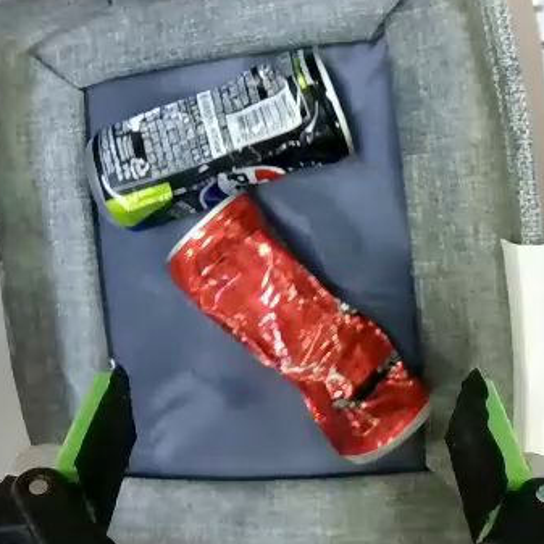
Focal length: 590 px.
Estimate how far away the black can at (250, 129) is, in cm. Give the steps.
True span: about 11.1 cm
Endpoints: (92, 190), (336, 97)
Span in pixels = sqrt((336 - 92)^2 + (190 - 97)^2) = 261 px
Depth = focal length * true span / span in pixels = 590 * 11.1 / 261 = 25.1 cm
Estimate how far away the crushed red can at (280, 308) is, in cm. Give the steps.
True span: about 12.7 cm
Endpoints: (197, 223), (406, 438)
Span in pixels = sqrt((406 - 197)^2 + (438 - 223)^2) = 300 px
Depth = focal length * true span / span in pixels = 590 * 12.7 / 300 = 25.0 cm
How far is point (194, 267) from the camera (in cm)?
24.9
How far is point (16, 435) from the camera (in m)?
0.239
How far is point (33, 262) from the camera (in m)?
0.273
